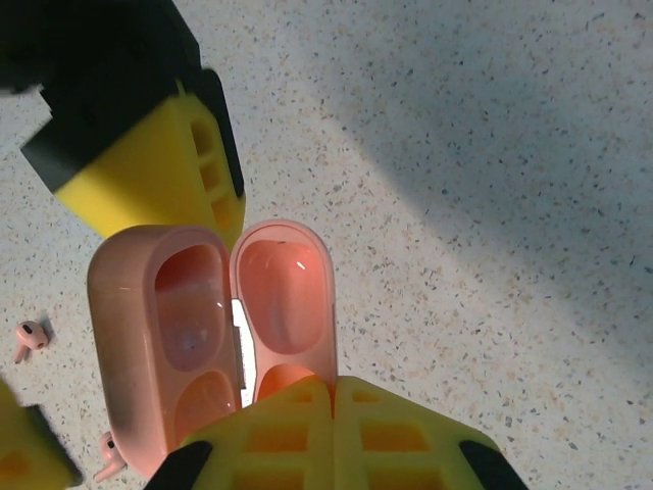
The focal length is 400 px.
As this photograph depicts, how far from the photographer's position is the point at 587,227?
19.9cm

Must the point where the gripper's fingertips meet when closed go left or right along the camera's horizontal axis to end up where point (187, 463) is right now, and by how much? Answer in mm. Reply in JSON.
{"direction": "left", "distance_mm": 22}

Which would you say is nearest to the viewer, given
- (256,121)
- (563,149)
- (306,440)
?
(306,440)

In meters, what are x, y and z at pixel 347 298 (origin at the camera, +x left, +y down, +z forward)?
(-0.011, 0.028, 0.227)

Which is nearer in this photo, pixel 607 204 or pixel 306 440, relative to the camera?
pixel 306 440

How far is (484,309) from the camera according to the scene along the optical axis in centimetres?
20.5

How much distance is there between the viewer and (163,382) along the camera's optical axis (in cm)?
8.1

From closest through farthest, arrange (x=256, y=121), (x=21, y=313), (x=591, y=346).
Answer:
1. (x=591, y=346)
2. (x=256, y=121)
3. (x=21, y=313)

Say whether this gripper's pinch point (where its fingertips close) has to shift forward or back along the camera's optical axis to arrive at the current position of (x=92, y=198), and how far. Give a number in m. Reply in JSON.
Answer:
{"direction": "forward", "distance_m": 0.027}

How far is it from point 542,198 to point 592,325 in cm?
6.7

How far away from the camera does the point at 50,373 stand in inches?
10.93

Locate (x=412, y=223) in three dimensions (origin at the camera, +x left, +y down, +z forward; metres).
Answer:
(-0.048, -0.015, 0.225)

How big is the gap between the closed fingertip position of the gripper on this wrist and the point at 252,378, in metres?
0.020

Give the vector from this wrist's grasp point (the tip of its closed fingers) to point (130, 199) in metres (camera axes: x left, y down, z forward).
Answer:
(0.059, -0.049, 0.023)

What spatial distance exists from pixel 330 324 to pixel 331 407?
16 millimetres

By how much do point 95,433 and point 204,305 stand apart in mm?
235

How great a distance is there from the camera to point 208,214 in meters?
0.114

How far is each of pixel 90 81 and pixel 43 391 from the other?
10.32 inches

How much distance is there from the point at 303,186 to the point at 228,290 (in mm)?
165

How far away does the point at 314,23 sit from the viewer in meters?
0.271

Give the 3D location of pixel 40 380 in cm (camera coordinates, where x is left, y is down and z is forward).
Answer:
(20.3, 9.2, 27.9)

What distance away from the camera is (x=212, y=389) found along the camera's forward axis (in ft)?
0.302

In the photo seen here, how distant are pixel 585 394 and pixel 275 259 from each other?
0.177m

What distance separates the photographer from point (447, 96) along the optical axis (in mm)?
233

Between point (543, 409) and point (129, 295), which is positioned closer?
point (129, 295)

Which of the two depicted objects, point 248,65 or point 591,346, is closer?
point 591,346

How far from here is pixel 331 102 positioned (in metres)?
0.255
